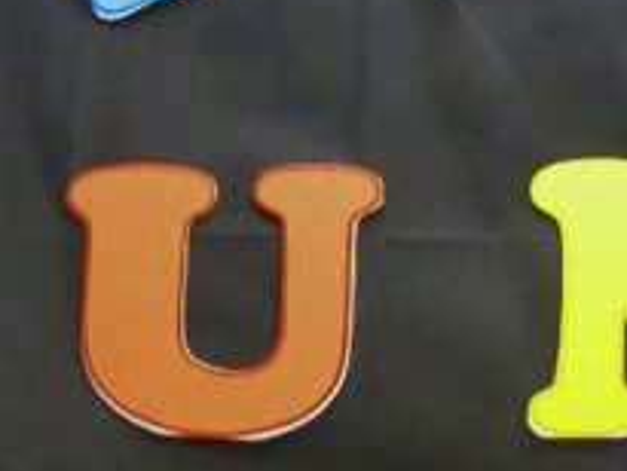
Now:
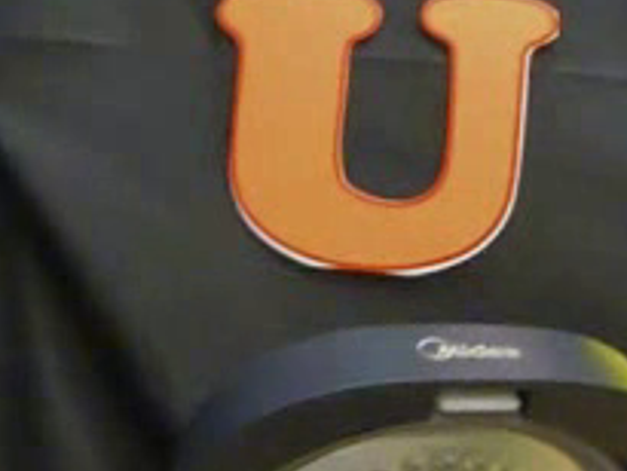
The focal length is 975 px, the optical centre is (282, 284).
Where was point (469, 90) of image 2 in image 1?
[301, 262]
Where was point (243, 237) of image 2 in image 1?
[96, 408]
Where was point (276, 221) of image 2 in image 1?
[127, 393]
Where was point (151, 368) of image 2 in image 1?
out of view
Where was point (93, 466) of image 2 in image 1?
out of view
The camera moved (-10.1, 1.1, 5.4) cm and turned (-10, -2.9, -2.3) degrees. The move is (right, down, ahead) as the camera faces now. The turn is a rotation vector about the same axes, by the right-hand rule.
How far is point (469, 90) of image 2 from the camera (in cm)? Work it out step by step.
Same point in image 1: (301, 262)
Lens distortion: too large to triangulate
Depth by eye: about 87.2 cm
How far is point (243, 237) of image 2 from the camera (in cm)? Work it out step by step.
Same point in image 1: (96, 408)
Lens distortion: too large to triangulate
Depth by eye: about 93.1 cm
